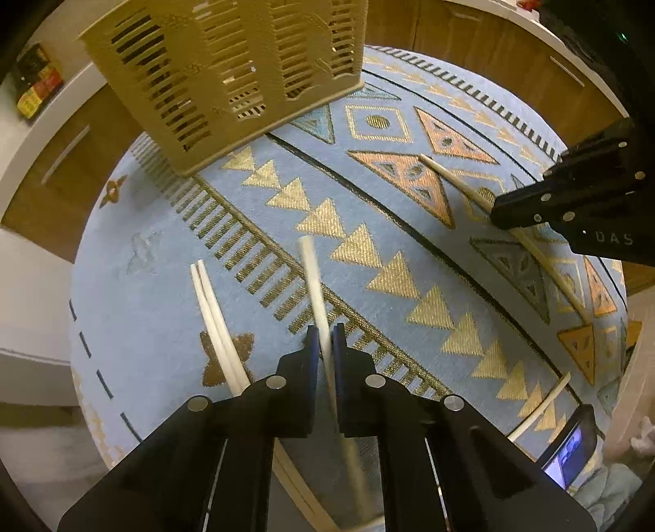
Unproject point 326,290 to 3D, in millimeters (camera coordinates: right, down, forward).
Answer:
(-1, 10, 136)

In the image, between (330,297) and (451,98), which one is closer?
(330,297)

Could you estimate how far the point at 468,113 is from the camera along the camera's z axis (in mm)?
176

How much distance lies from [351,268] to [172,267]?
115mm

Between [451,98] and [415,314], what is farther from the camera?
[451,98]

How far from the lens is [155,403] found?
0.391ft

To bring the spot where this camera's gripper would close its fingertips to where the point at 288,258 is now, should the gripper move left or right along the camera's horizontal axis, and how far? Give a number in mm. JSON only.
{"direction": "left", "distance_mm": 22}

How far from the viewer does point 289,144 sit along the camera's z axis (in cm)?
16.5

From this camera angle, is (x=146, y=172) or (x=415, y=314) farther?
(x=146, y=172)

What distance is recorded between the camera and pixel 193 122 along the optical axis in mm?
128

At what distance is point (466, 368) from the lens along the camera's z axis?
0.12m

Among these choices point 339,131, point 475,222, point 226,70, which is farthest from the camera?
point 339,131

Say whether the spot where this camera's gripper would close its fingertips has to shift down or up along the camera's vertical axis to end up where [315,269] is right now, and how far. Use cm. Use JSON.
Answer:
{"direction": "up", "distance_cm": 3.7}

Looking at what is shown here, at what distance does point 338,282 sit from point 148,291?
0.419 feet

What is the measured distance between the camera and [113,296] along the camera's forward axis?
0.14 metres

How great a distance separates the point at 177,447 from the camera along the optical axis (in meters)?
0.05

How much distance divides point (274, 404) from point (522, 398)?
0.15 m

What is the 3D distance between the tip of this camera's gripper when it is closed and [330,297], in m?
0.02

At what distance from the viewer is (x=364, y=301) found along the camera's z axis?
0.13 meters

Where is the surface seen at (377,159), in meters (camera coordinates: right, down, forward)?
(0.034, -0.077, 0.159)

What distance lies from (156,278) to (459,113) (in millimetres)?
284

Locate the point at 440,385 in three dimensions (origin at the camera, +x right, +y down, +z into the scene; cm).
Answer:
(6.2, 6.2, 11.8)

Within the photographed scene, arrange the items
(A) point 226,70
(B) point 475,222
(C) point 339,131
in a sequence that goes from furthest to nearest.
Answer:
(C) point 339,131 > (B) point 475,222 > (A) point 226,70

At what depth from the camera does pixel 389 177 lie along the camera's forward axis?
0.506ft

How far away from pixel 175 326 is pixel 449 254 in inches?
6.82

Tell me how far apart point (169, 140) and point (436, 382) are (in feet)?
0.74

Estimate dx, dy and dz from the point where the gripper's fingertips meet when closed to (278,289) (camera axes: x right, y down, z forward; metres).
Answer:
(-0.027, -0.025, 0.006)
